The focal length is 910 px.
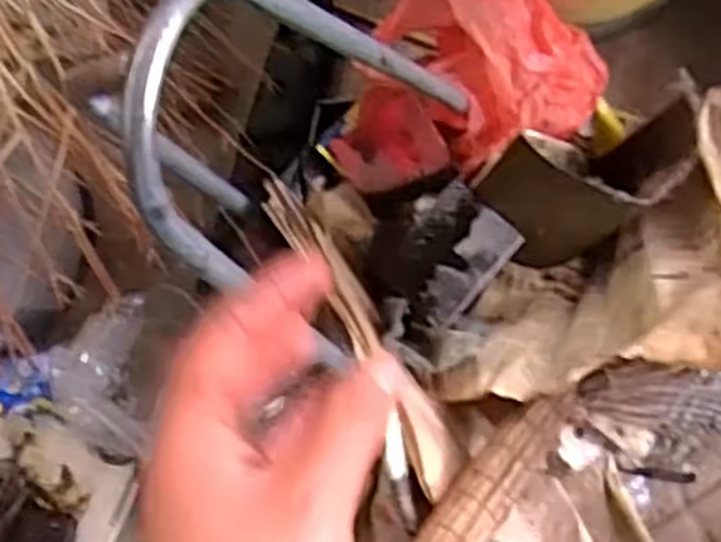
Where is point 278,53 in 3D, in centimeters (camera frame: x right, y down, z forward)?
(-7.7, -20.7, 88.2)

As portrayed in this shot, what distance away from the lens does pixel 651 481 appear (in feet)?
2.601

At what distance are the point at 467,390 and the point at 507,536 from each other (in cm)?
13.4

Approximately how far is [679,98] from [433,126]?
18.5 centimetres

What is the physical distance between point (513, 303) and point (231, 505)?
54.4cm

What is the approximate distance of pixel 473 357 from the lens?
27.30 inches

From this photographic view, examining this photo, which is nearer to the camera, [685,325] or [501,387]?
[685,325]

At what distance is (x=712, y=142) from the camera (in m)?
0.685

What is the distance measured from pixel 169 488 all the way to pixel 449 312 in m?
0.462

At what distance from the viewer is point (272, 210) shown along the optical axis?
0.677 metres

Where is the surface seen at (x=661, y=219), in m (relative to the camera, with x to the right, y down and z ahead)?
(0.233, -0.040, 0.701)

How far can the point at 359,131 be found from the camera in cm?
74.4

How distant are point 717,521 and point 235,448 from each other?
679 mm

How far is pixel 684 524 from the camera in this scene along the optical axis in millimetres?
815

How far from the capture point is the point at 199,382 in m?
0.276

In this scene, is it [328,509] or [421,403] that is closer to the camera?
[328,509]

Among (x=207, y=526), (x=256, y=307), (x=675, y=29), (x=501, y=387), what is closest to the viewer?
(x=207, y=526)

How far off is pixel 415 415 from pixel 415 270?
0.120 metres

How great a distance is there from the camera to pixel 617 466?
2.518 feet

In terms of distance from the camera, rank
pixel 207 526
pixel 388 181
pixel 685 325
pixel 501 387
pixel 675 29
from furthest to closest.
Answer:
pixel 675 29
pixel 388 181
pixel 501 387
pixel 685 325
pixel 207 526

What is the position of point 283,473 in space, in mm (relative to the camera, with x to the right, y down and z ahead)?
(-21, 55, 249)

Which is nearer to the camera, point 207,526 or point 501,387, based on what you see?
point 207,526

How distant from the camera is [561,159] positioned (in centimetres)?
74.1
